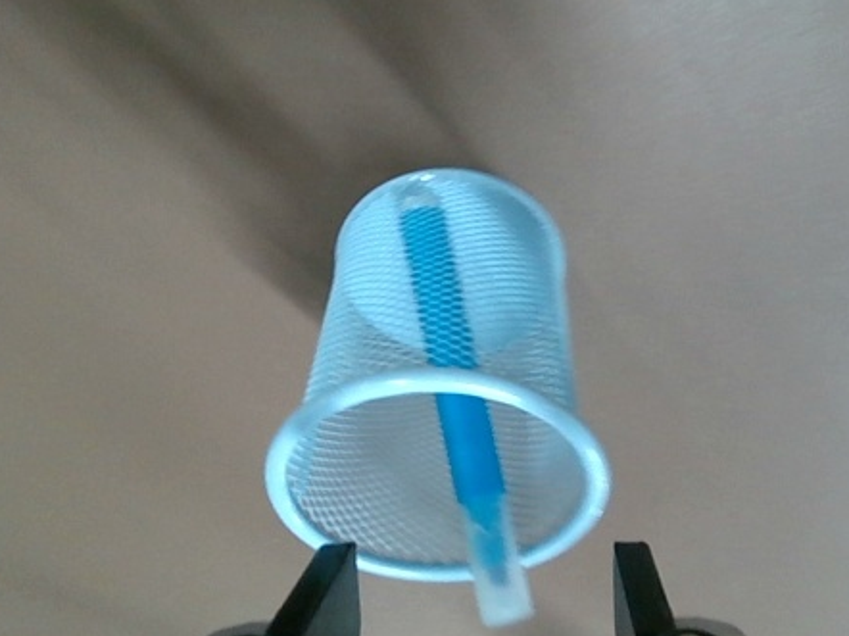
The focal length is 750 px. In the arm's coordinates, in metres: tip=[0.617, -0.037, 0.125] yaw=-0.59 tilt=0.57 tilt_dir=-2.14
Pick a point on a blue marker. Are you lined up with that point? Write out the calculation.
Blue marker: at (444, 323)
Going straight down, the gripper lands at: (492, 256)
Error right in the image ≈ -0.008 m
Error up in the image ≈ 0.034 m, after correcting for the viewing angle (in raw pixels, the point is below the landing spot)
Image right, in the arm's axes = (cos(yaw), sin(yaw)) = (cos(-0.59), sin(-0.59)) = (0.831, -0.556)
Image up, in the arm's axes = (-sin(yaw), cos(yaw)) = (0.556, 0.831)
Move = error right × image right + error up × image up = -0.008 × (0.831, -0.556) + 0.034 × (0.556, 0.831) = (0.012, 0.033) m
Target = tip + move = (0.617, -0.037) + (0.012, 0.033) = (0.629, -0.004) m
Distance to move = √(0.012² + 0.033²) = 0.035 m
Lined up (within 0.02 m)? 0.035 ≥ 0.02, so no
